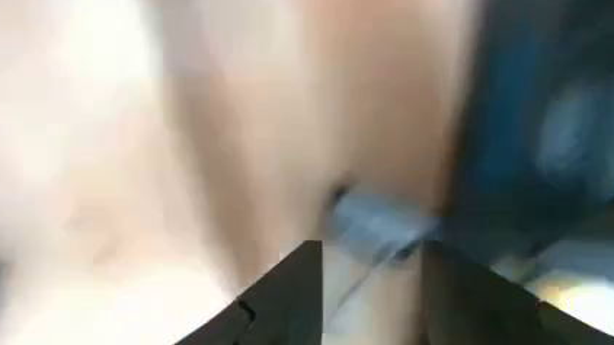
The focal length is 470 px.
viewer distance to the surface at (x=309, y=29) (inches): 5.7
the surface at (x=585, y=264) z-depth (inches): 6.6
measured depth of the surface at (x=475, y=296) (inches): 2.9
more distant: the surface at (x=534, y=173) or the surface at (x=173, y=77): surface at (x=534, y=173)
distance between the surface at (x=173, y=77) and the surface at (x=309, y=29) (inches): 1.7
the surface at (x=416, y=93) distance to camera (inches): 6.1
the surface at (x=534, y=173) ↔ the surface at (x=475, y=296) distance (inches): 4.0
